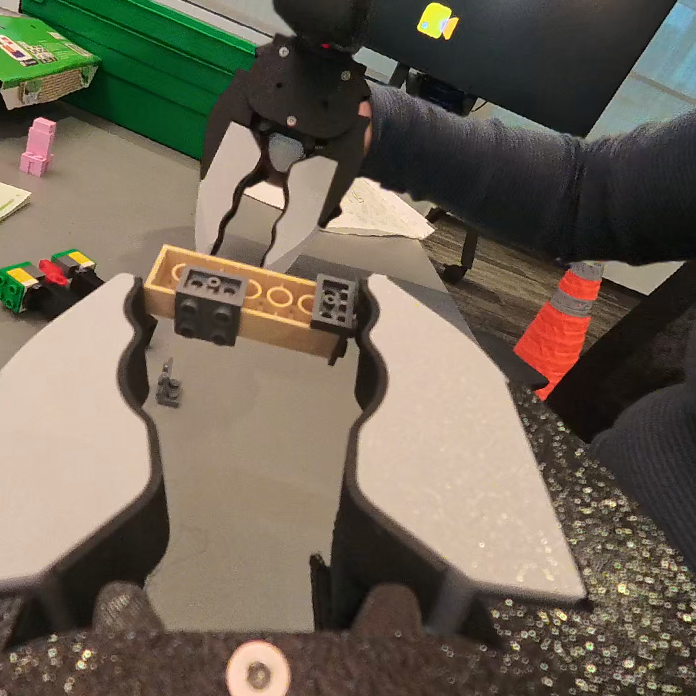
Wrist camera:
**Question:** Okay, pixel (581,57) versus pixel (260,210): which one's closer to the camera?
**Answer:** pixel (260,210)

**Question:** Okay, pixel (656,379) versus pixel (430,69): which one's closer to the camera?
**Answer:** pixel (656,379)

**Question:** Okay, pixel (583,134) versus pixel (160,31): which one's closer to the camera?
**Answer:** pixel (160,31)

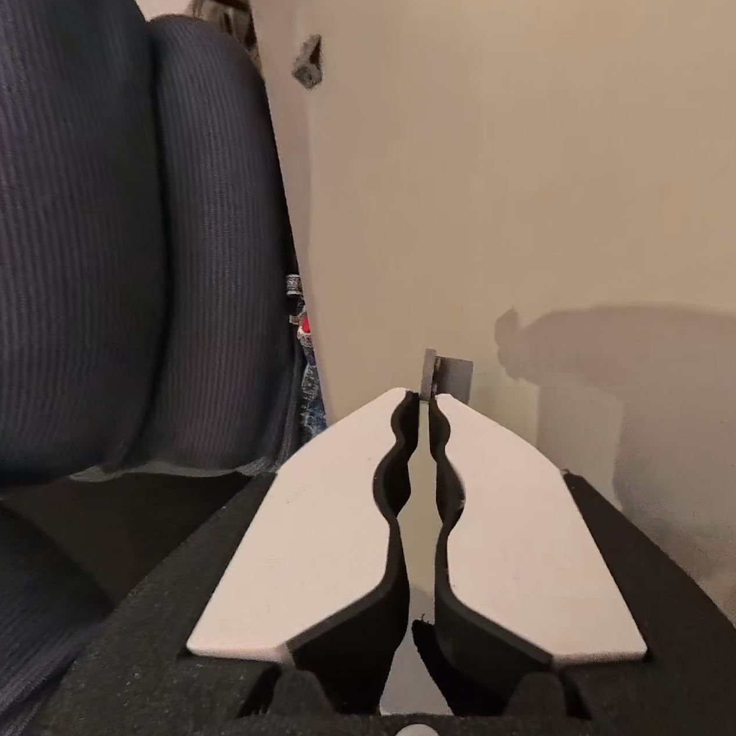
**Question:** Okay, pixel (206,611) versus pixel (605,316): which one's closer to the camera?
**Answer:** pixel (206,611)

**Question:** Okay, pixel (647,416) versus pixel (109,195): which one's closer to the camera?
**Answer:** pixel (647,416)

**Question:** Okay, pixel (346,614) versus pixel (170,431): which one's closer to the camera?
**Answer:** pixel (346,614)

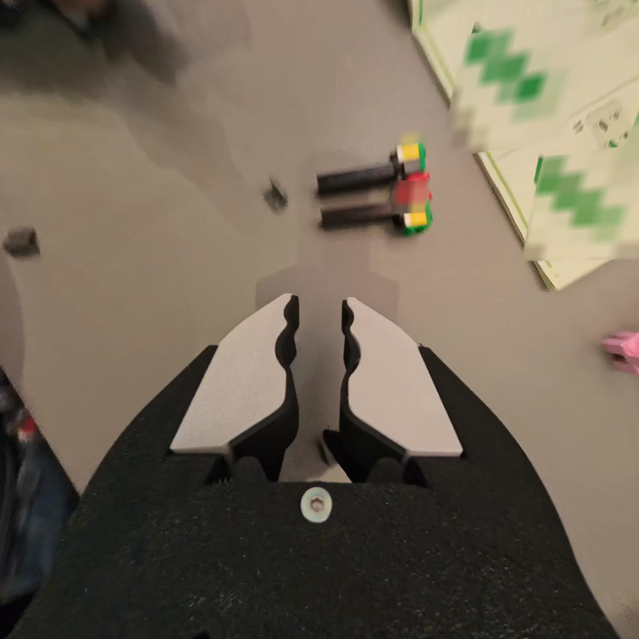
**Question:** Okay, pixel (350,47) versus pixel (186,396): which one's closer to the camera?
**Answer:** pixel (186,396)

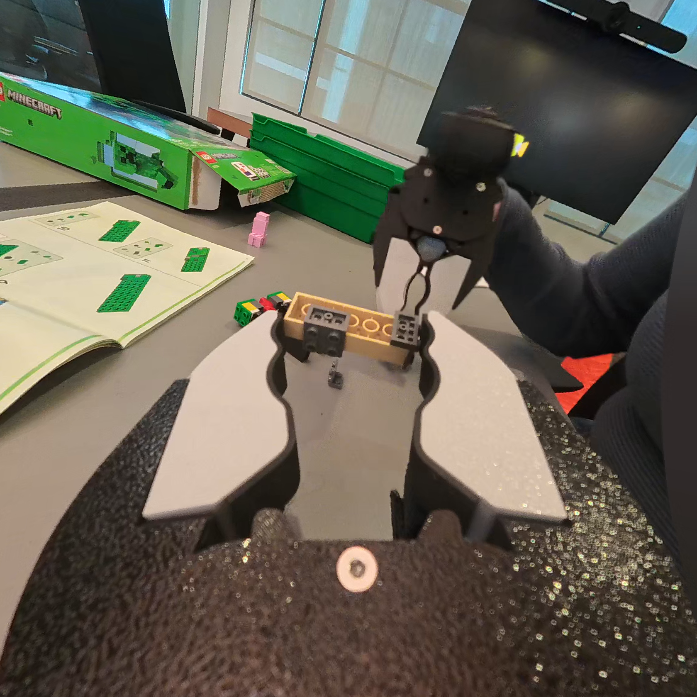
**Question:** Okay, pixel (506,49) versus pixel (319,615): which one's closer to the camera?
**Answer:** pixel (319,615)

